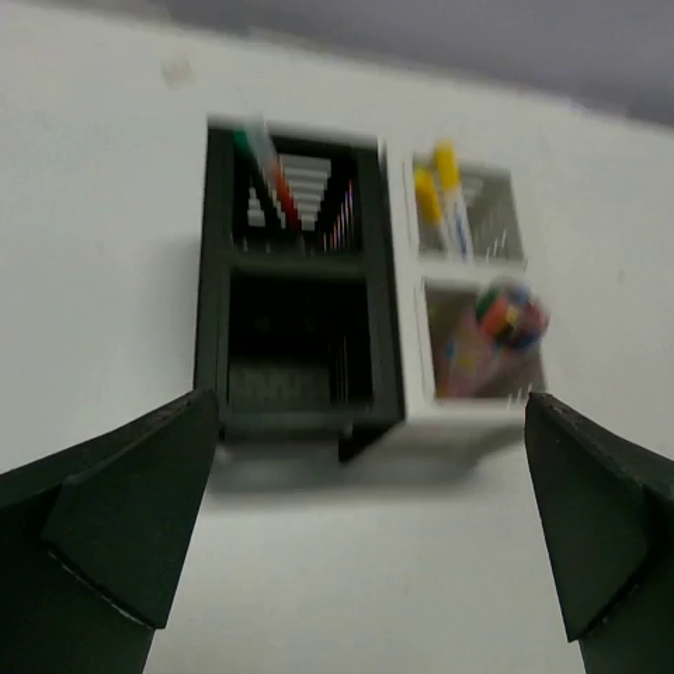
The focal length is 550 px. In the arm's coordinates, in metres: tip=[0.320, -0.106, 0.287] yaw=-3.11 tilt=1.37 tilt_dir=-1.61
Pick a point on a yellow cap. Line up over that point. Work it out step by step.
Yellow cap: at (444, 155)
Spot straight below the gripper: (257, 533)
Offset right in the picture ≈ 0.079 m
Offset up in the picture ≈ 0.220 m
Picture right, in the arm's axes = (cos(yaw), sin(yaw)) = (cos(-3.11), sin(-3.11)) = (-1.000, -0.032)
Picture up, in the arm's axes = (-sin(yaw), cos(yaw)) = (0.032, -1.000)
Move = offset right × picture right + offset up × picture up = 0.079 × (-1.000, -0.032) + 0.220 × (0.032, -1.000) = (-0.072, -0.223) m
New position = tip + move = (0.320, -0.106) + (-0.072, -0.223) = (0.248, -0.329) m
Distance to move = √((-0.072)² + (-0.223)²) = 0.234 m
Lined up before moving (within 0.02 m)? 0.234 ≥ 0.02, so no
